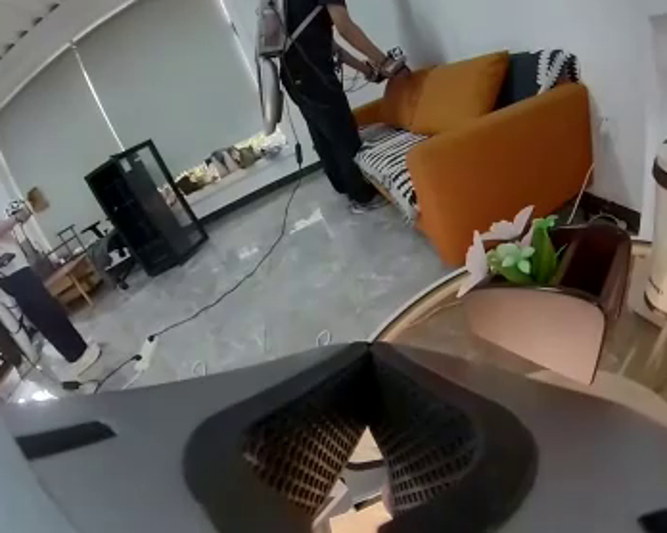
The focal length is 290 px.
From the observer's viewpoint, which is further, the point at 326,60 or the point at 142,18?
the point at 142,18

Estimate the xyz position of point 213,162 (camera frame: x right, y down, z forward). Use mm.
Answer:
(-1306, -1067, 2896)

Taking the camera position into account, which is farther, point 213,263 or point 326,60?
point 213,263

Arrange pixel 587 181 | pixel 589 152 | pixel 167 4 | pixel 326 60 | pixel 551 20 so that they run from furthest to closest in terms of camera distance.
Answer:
pixel 167 4
pixel 326 60
pixel 587 181
pixel 589 152
pixel 551 20

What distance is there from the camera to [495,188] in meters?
0.73

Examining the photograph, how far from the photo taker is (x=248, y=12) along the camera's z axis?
214.3cm

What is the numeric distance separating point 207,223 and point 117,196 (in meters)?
1.05

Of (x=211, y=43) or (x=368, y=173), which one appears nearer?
(x=368, y=173)

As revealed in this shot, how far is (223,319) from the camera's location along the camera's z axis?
1.51m

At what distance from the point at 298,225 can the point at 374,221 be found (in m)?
0.64

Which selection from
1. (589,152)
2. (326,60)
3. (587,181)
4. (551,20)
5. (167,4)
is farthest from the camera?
(167,4)

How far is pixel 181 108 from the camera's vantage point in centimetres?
261.3

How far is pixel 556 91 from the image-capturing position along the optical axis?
628 mm

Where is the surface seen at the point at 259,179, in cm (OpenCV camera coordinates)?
(-80.3, -90.5, 298.0)

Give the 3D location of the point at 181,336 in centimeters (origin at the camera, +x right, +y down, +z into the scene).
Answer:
(-83.8, 40.3, 156.7)

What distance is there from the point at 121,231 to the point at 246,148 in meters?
1.44

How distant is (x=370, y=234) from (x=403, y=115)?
2.283 feet

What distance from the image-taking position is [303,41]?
3.844ft

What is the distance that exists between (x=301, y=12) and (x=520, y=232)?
1499 millimetres

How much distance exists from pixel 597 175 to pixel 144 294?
301.2 cm

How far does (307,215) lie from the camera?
82.07 inches

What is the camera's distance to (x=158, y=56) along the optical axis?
230.2 centimetres

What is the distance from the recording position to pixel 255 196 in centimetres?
305.6
